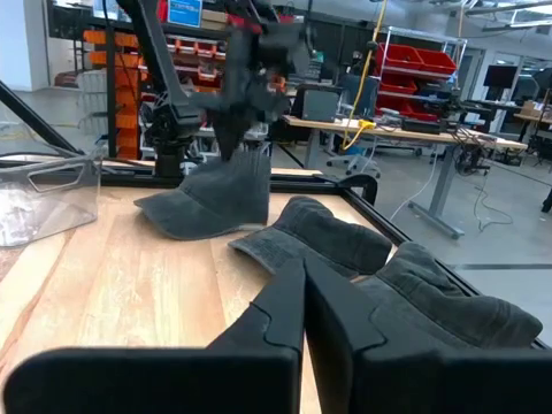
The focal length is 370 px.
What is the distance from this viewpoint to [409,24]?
15.771ft

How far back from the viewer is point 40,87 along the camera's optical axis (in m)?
4.48

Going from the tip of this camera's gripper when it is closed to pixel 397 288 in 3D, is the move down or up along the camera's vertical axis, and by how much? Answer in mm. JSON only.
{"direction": "down", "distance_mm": 69}

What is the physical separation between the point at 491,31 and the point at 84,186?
5927 millimetres

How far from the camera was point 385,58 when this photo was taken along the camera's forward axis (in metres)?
3.31

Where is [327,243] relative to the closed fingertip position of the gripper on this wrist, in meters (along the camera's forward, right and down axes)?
(0.396, 0.062, 0.029)

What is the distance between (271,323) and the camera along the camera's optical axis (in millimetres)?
66

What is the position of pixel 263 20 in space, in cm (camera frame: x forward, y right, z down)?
(55.1, -1.8, -27.6)

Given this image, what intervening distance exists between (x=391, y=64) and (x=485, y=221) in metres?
1.78

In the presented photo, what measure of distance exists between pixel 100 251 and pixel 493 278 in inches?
110.07

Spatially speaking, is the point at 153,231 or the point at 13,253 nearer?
the point at 13,253

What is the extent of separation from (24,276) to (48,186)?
12.3 cm

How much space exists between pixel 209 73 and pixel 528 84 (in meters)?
4.45

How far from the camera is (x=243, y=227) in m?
0.62

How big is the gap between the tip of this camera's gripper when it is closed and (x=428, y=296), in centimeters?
33.0

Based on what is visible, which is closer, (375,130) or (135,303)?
(135,303)

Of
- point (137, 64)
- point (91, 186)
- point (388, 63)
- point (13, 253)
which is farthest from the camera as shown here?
point (388, 63)

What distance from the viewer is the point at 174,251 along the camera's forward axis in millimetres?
511

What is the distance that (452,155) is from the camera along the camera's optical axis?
324.7 cm

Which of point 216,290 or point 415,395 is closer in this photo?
point 415,395

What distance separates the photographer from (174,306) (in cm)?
40.3

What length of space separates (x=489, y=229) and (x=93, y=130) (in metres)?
3.47

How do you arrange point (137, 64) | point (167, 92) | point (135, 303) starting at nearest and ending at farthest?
point (135, 303) → point (167, 92) → point (137, 64)

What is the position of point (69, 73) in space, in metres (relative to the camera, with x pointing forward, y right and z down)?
(4.505, -2.553, -1.655)

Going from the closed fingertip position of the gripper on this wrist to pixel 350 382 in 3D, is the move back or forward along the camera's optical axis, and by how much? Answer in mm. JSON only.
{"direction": "back", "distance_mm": 46}

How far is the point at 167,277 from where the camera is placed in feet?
1.48

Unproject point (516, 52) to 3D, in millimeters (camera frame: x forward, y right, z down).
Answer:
(5098, 3225, -2073)
